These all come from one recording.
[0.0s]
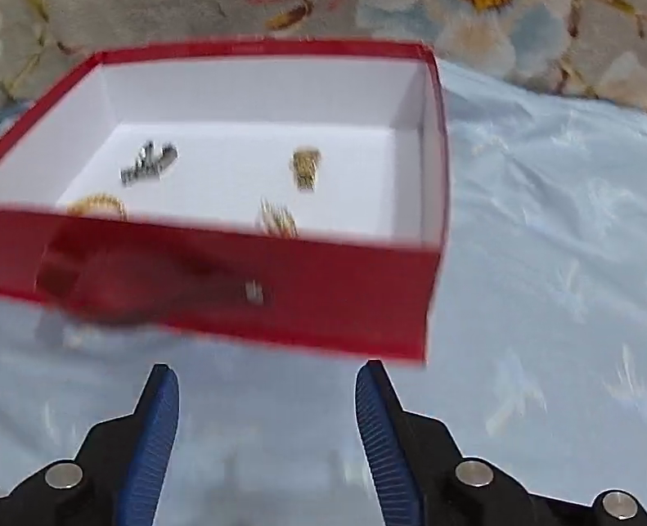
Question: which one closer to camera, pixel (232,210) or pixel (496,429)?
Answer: Pixel (496,429)

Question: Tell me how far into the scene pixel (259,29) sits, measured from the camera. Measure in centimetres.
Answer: 48.0 cm

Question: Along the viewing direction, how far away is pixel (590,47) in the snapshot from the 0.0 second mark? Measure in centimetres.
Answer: 44.0 cm

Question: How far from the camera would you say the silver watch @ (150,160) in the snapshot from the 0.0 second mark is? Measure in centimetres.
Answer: 43.0 cm

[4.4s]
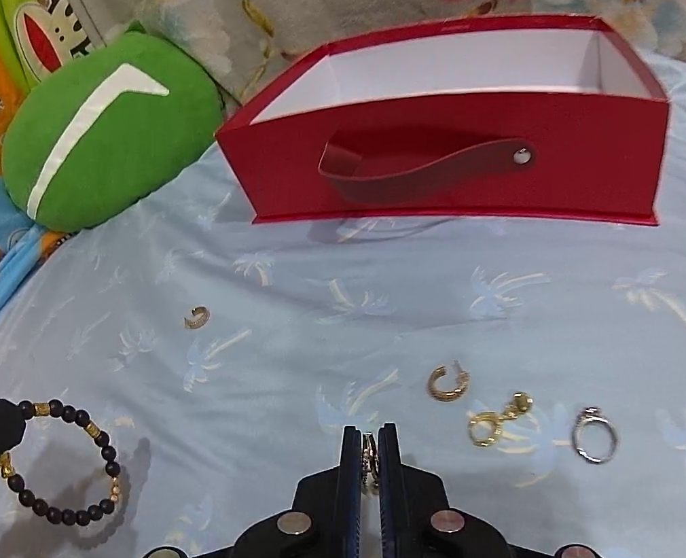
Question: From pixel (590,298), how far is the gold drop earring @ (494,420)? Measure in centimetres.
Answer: 9.4 cm

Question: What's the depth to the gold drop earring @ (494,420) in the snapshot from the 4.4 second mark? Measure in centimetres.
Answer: 16.3 cm

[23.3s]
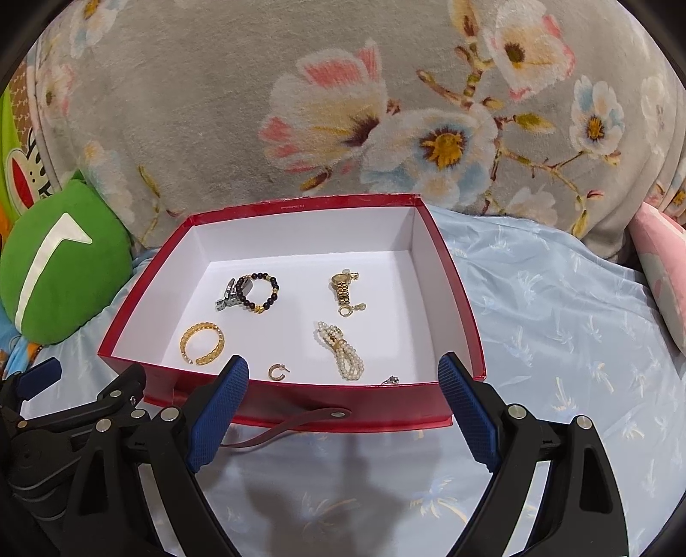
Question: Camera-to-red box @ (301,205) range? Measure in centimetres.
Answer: 32.6 cm

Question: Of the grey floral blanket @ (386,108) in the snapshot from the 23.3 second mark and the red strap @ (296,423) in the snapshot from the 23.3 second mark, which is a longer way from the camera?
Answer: The grey floral blanket

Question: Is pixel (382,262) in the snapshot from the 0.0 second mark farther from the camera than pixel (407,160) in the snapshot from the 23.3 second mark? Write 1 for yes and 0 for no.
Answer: 0

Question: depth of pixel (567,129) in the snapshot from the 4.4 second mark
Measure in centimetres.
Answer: 21.6 cm

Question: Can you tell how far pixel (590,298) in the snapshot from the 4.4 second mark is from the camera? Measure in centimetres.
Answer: 20.0 cm

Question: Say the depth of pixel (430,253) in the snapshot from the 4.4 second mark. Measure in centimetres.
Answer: 26.5 cm

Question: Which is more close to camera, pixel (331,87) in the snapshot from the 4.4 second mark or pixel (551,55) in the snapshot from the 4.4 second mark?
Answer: Pixel (551,55) in the snapshot from the 4.4 second mark

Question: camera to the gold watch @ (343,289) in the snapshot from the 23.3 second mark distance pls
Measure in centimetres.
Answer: 31.2 cm

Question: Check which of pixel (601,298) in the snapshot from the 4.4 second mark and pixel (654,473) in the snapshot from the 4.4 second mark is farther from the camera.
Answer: Pixel (601,298) in the snapshot from the 4.4 second mark

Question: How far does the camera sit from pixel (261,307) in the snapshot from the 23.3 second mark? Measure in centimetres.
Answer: 30.6 cm

